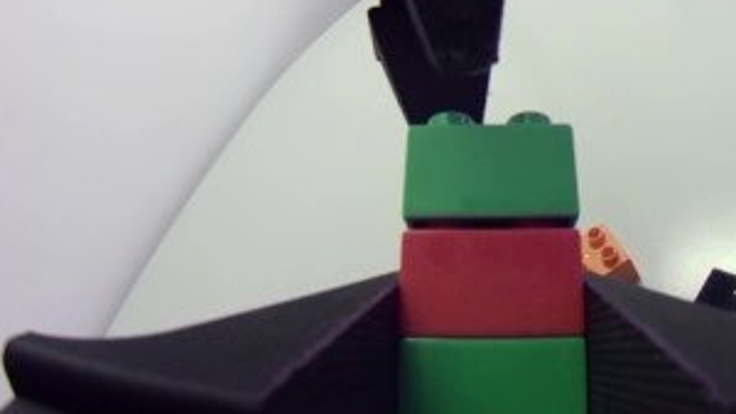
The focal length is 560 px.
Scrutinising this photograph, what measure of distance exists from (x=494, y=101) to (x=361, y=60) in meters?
0.283

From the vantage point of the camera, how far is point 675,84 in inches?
12.73

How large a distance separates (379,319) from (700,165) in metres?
0.265

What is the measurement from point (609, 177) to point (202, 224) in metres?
0.477

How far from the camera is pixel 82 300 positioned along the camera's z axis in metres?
0.626

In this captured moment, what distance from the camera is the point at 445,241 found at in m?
0.100

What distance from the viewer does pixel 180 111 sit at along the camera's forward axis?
74.8 centimetres

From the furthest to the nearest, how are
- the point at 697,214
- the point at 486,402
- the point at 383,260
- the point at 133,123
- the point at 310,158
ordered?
the point at 133,123
the point at 310,158
the point at 383,260
the point at 697,214
the point at 486,402

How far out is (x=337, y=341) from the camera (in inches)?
2.59

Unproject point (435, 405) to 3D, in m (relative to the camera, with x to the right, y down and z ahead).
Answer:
(0.011, 0.036, 0.095)

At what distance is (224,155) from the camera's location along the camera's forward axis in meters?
0.760

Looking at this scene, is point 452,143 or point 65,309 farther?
point 65,309

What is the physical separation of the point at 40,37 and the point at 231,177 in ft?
1.021

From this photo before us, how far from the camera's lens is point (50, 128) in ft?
1.994

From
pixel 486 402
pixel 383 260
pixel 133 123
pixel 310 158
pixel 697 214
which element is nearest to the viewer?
pixel 486 402

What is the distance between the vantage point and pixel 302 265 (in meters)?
0.458

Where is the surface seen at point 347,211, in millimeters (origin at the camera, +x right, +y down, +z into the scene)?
(-18, 4, 471)

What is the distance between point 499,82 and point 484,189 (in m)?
0.383

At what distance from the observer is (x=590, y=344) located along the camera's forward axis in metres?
0.089

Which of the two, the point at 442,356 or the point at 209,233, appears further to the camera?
the point at 209,233

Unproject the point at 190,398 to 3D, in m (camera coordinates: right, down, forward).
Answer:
(-0.016, 0.016, 0.044)

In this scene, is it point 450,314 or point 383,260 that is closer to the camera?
point 450,314
